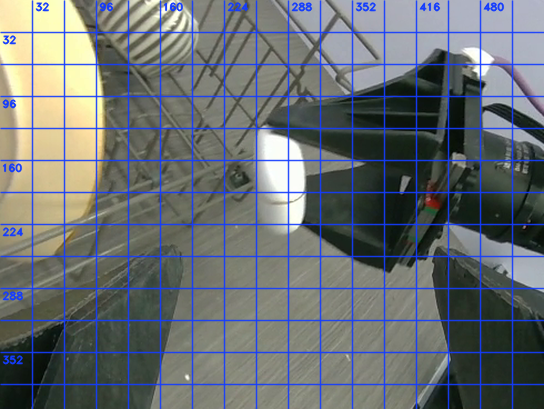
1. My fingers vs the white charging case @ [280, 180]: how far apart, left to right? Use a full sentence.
The lateral shift required before the jaws line up with the white charging case @ [280, 180] is 0.5 inches to the left.
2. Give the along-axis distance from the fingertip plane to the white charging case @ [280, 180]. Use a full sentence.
Looking down the gripper's axis, the fingertips are behind the white charging case @ [280, 180] by 2.0 inches.
